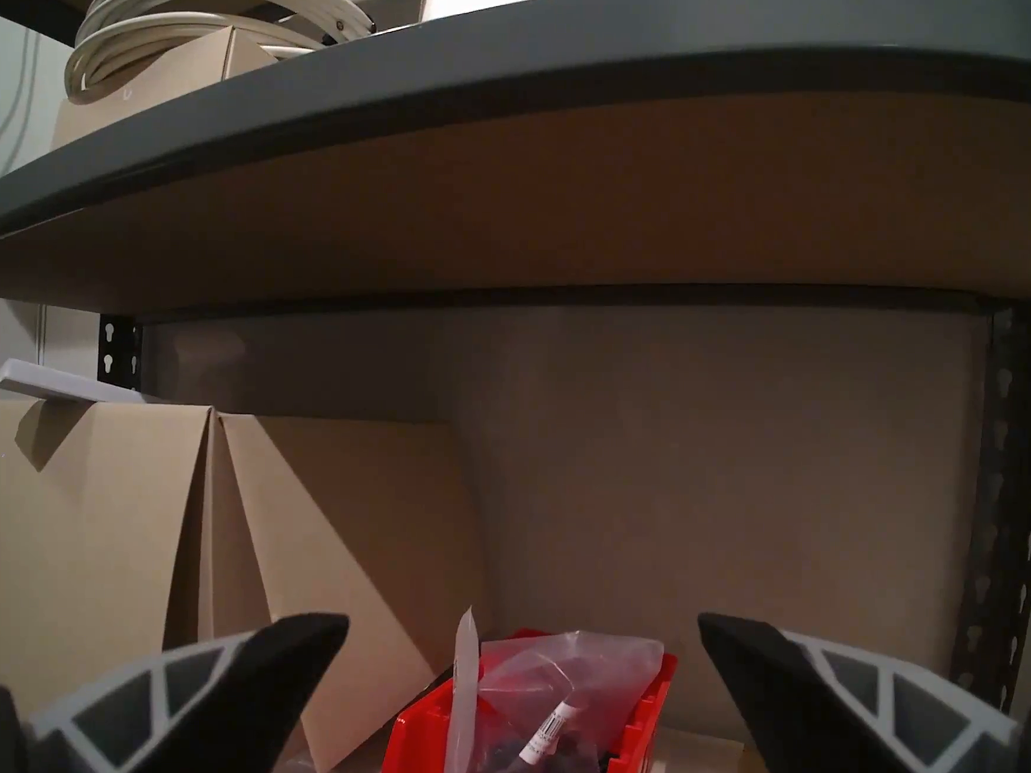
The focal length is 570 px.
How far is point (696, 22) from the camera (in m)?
0.140
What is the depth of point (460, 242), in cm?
33.5
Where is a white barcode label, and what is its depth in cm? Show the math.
Location: (541, 745)
Edge pixels: (527, 764), (572, 706)
Size in pixels = sqrt((572 - 527)^2 + (764 - 706)^2) = 73 px
Actual size: about 3.1 cm
Distance from the camera = focal length * actual size / size in pixels = 570 * 3.1 / 73 = 24.2 cm
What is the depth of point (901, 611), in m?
0.416
